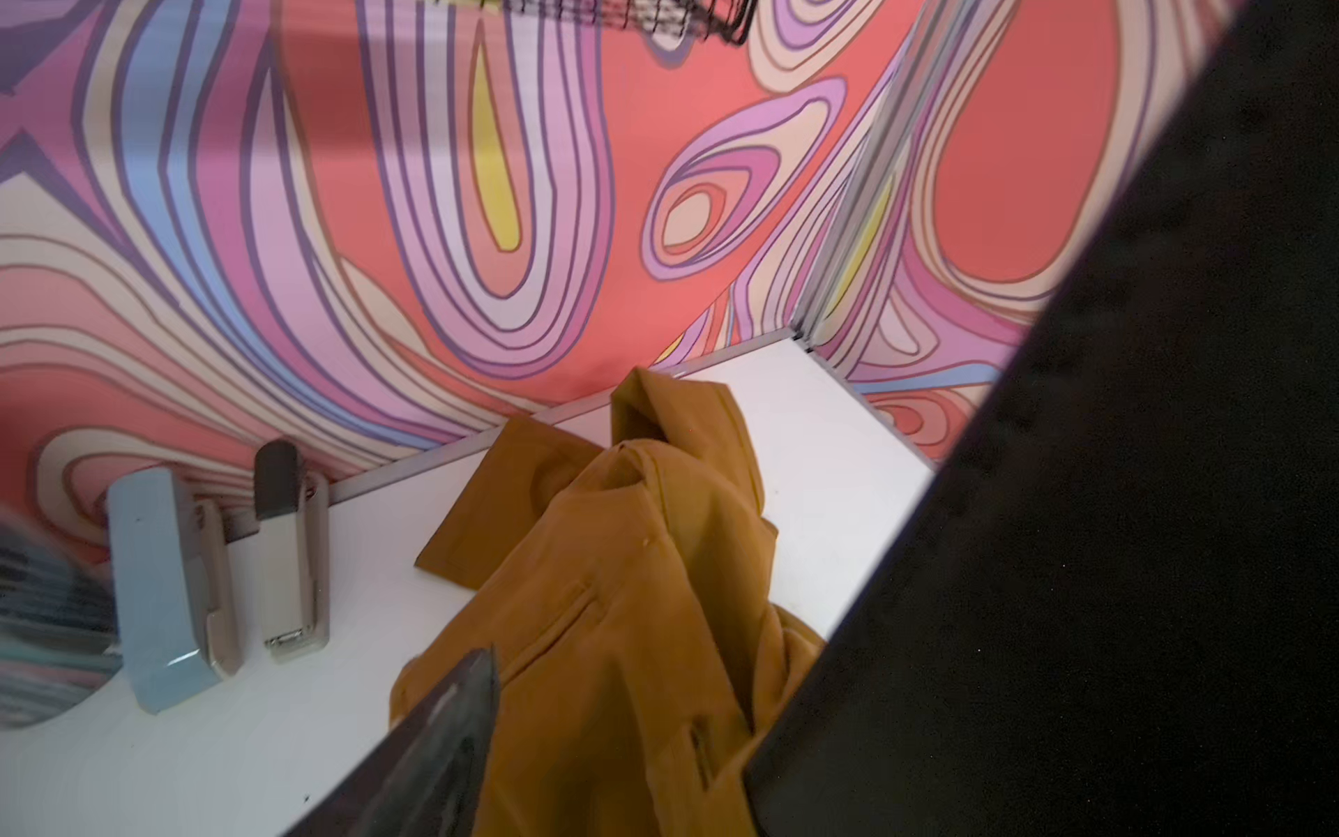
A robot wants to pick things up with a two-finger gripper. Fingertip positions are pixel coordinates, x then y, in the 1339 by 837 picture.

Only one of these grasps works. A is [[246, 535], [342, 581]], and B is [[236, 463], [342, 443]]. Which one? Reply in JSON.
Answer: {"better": "A", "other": "slips"}

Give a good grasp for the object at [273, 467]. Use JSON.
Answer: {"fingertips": [[252, 552], [332, 531]]}

